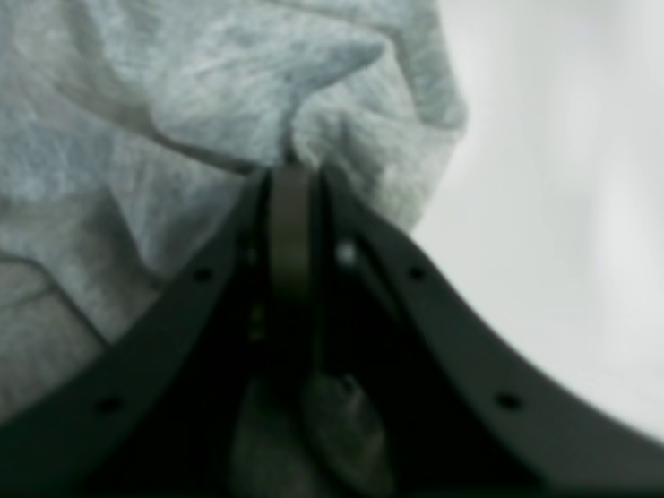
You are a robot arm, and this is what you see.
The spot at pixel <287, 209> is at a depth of 9.7 centimetres.
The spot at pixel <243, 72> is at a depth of 12.3 centimetres.
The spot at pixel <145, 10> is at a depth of 12.9 centimetres.
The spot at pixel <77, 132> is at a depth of 12.7 centimetres.
